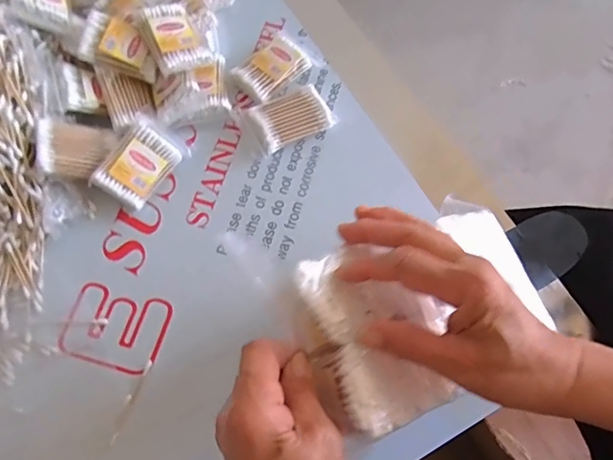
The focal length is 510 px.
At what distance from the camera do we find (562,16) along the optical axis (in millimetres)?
1248

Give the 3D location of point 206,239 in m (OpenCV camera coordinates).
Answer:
(-0.099, 0.009, 0.499)

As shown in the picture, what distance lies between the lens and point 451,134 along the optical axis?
1.086 metres

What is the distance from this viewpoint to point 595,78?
110.1 cm

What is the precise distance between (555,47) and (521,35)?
90mm

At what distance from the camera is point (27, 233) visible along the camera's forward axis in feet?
1.594

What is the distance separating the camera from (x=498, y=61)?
1144mm

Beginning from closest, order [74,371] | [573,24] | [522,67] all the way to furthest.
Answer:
[74,371], [522,67], [573,24]

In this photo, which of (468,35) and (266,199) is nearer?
(266,199)

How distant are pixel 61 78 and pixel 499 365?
1.533ft

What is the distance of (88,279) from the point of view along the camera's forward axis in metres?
0.481

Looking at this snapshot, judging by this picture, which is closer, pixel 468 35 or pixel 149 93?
pixel 149 93

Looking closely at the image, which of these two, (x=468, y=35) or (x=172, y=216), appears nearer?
(x=172, y=216)

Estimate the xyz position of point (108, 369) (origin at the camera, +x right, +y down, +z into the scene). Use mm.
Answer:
(-175, 123, 448)

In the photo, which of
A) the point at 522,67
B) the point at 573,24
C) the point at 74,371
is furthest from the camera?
the point at 573,24

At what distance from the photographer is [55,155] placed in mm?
473

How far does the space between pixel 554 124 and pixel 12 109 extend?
100.4 cm

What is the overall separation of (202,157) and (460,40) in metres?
0.940

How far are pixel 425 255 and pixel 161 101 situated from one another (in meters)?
0.357

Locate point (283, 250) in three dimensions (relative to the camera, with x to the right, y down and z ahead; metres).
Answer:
(-0.022, 0.020, 0.491)

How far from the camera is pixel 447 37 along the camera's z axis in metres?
1.234

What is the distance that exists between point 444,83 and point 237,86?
71.7 centimetres

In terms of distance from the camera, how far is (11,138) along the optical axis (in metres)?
0.465
